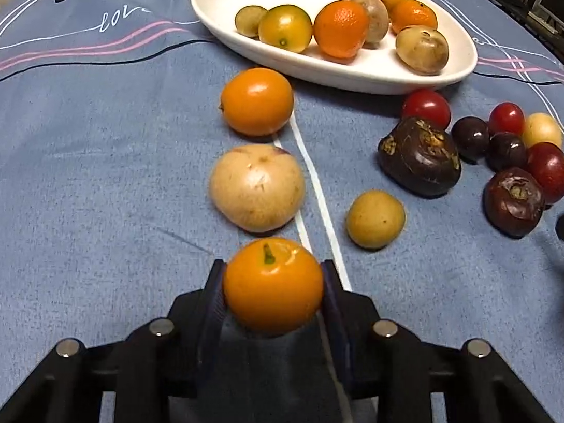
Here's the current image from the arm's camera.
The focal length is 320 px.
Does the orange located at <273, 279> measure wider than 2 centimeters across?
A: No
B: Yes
B
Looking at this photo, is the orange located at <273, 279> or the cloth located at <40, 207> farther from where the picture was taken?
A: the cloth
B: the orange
A
